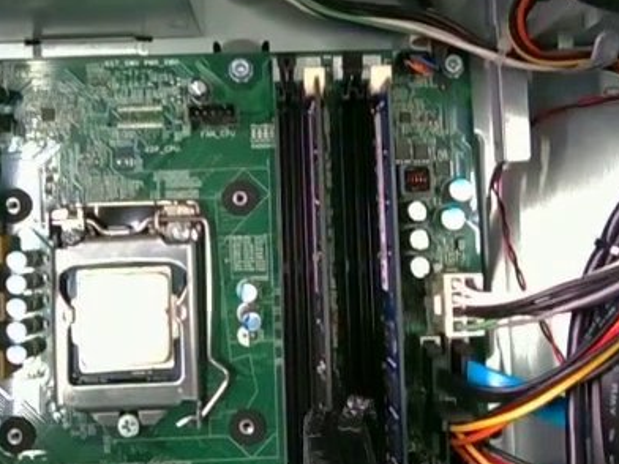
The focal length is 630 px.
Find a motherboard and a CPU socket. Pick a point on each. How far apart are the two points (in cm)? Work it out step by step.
Motherboard: pixel (90, 278), depth ≈ 20.0 cm
CPU socket: pixel (133, 264), depth ≈ 20.2 cm
Difference in the image plane ≈ 1.4 cm
Depth difference = 20.2 - 20.0 = 0.2 cm
Distance = √(difference in the image plane² + depth difference²) = √(1.4² + 0.2²) = 1.4 cm
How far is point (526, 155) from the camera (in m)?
0.218
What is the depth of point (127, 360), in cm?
20.0
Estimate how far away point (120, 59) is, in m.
0.211
